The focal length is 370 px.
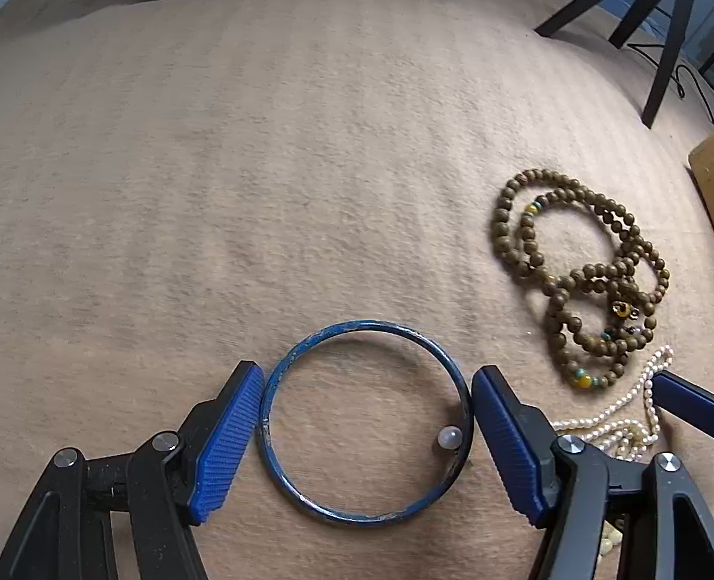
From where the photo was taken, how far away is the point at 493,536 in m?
0.107

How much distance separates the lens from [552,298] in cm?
13.1

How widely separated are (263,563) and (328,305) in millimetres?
97

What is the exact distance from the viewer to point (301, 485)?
0.108 metres

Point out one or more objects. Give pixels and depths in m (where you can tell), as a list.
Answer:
- single pearl earring (450, 438): 0.116 m
- blue bangle (364, 337)

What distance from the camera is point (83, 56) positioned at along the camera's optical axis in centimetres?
15.7

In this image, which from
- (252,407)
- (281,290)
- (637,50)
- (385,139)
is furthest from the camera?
(637,50)

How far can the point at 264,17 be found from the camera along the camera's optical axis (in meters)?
0.181

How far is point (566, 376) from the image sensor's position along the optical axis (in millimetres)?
130

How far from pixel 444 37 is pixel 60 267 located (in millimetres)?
250

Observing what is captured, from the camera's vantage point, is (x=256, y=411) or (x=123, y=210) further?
(x=123, y=210)

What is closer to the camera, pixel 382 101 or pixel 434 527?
pixel 434 527

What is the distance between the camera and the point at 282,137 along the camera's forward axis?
150mm

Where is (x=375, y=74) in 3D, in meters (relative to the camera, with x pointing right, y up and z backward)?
(0.009, 0.114, -0.171)

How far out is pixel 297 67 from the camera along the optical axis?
0.166 meters

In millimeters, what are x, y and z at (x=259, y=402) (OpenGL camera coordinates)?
(-32, -36, -112)

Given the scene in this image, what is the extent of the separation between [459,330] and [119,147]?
17.2 centimetres

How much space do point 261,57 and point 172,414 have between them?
0.588 ft
